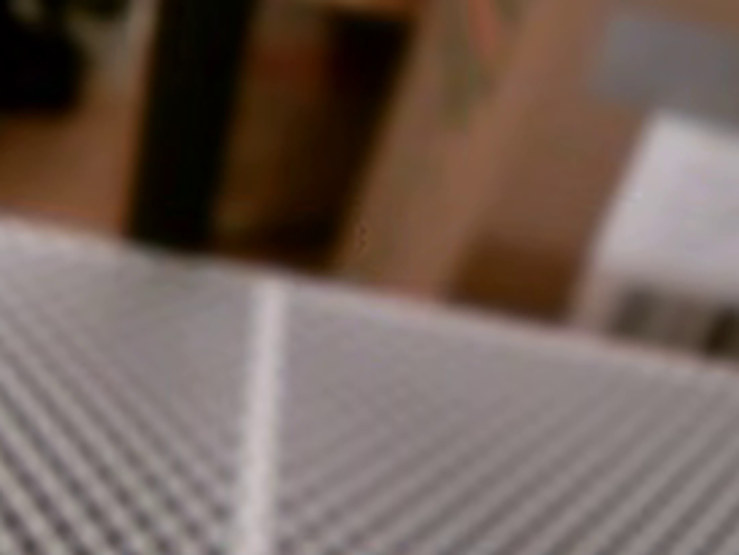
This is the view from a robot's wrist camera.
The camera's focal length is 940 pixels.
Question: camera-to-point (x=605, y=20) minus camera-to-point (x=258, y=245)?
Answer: -0.775 m.

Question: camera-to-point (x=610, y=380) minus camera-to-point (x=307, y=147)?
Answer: -0.822 m.

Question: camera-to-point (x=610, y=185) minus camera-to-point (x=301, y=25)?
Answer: -0.552 m.

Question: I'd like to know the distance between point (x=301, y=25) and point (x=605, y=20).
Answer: 0.657 m.

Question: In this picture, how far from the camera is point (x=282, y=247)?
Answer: 1.238 m.

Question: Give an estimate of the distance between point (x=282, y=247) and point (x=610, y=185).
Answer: 0.770 m.

